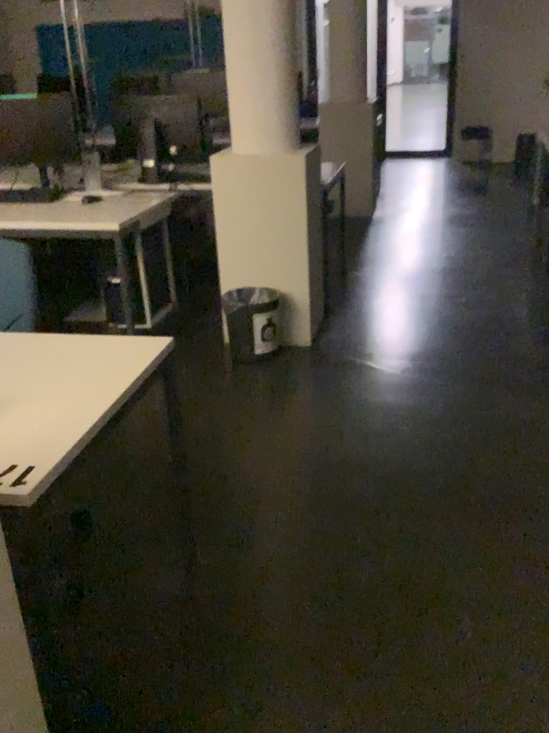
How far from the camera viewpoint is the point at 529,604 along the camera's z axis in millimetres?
2098

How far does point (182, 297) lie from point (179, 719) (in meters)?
3.28

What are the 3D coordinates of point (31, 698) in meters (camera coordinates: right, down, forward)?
(-0.42, 0.58, 1.35)

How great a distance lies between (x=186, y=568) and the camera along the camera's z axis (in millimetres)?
2331

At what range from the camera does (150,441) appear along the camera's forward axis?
121 inches

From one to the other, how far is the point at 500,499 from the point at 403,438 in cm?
54

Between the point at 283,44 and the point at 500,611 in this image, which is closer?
the point at 500,611

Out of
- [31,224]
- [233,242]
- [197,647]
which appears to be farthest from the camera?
[233,242]

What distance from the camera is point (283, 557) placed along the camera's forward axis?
2363 millimetres

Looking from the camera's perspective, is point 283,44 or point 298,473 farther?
point 283,44

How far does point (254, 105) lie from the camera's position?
3.68 meters

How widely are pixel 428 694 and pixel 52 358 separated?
124 centimetres

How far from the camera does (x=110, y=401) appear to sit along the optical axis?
174cm

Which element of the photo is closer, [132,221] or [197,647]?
[197,647]

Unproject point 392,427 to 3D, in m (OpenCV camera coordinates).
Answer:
(0.48, 0.25, 3.12)

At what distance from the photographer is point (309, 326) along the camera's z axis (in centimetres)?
399

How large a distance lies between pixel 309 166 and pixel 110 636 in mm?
2797

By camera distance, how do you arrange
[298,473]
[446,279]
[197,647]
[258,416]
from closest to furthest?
1. [197,647]
2. [298,473]
3. [258,416]
4. [446,279]

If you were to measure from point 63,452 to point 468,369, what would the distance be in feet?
8.07

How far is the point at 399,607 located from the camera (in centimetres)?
212

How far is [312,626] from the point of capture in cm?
207

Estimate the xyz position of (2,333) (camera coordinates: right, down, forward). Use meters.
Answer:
(-0.78, -0.09, 2.24)

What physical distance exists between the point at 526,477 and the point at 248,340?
1641mm
